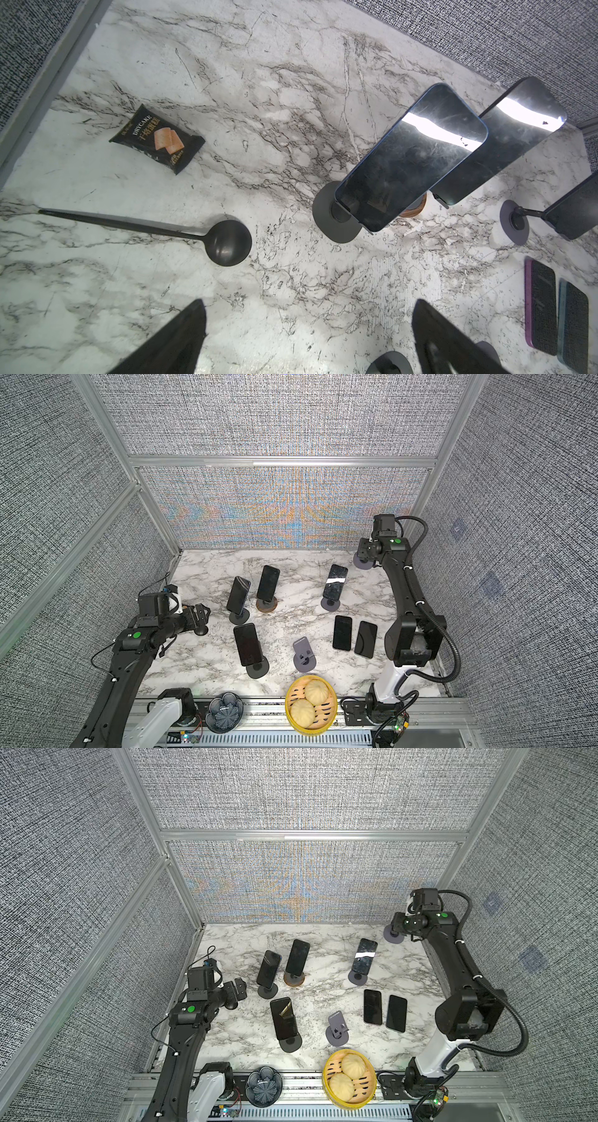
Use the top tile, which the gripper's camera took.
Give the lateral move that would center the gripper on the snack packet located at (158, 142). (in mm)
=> left: 162
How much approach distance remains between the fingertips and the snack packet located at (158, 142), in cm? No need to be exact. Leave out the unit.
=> 16
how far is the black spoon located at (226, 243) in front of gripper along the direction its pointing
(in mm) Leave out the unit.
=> 119
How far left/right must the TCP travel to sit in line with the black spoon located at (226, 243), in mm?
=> left: 87
